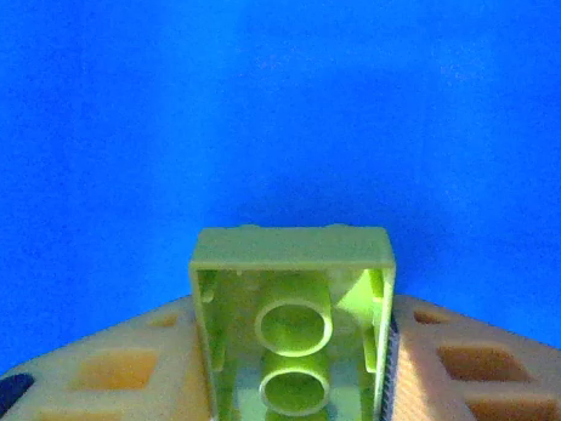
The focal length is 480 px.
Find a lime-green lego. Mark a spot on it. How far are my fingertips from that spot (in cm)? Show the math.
Where the fingertips would meet: at (297, 323), depth ~ 9.3 cm
Lime-green lego: at (293, 302), depth ~ 7.5 cm
Forward = object depth - fingertip depth = 7.5 - 9.3 = -1.8 cm
Right of the fingertips ~ -0.1 cm
Down from the fingertips ~ -1.0 cm
Distance = sqrt(forward**2 + right**2 + down**2) = sqrt((-1.8)**2 + (-0.1)**2 + (-1.0)**2) = 2.1 cm
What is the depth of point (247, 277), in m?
0.079
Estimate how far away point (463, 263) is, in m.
0.112
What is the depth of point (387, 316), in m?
0.076
